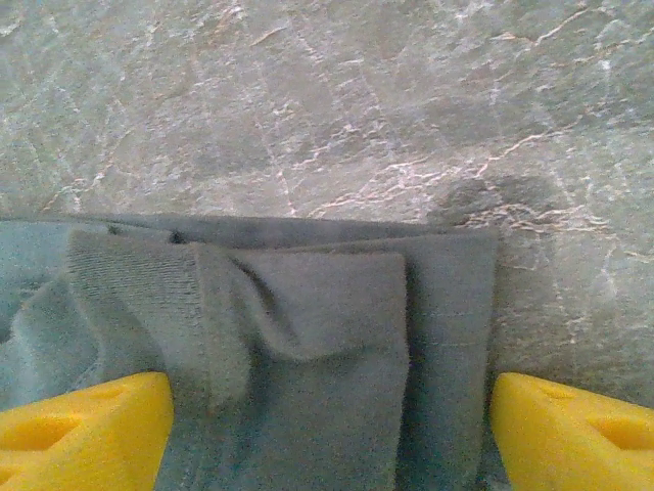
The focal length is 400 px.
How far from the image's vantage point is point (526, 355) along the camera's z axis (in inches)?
3.56

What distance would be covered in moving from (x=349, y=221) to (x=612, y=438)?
0.227ft

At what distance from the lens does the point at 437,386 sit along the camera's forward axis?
0.313 feet

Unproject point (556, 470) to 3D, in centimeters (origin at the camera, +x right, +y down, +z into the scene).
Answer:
(4.0, 4.0, 7.0)

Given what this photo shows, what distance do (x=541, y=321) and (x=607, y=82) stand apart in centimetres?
5.3

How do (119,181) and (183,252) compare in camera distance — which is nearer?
(183,252)

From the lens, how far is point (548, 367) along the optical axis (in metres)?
0.089

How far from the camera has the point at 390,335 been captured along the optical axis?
9.6 cm

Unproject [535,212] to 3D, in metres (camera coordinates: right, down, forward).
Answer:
(0.046, -0.007, 0.088)

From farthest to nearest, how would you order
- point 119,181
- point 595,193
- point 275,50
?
point 119,181 → point 275,50 → point 595,193

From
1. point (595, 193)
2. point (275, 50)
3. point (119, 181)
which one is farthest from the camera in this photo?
point (119, 181)

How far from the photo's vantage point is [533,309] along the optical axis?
0.294 feet

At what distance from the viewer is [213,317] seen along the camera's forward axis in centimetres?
10.2

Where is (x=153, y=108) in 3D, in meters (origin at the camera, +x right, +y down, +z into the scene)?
(-0.055, -0.041, 0.123)

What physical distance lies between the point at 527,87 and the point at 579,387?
6.7 centimetres

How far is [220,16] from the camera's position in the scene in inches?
4.46

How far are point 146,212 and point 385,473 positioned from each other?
101 millimetres

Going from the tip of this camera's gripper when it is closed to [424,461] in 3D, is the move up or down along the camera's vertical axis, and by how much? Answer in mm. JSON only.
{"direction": "down", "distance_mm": 19}

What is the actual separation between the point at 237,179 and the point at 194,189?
0.050ft

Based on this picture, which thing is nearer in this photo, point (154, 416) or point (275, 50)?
point (154, 416)

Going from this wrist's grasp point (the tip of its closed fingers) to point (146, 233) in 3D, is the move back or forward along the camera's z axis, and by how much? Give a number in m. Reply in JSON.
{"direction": "forward", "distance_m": 0.030}

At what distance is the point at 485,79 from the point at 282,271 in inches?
2.62

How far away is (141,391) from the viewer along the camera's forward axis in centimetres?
8.2

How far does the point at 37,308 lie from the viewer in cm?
12.9

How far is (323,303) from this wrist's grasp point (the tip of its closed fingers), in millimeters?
21

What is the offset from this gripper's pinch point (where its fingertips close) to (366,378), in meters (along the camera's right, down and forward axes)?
(0.008, -0.002, 0.004)
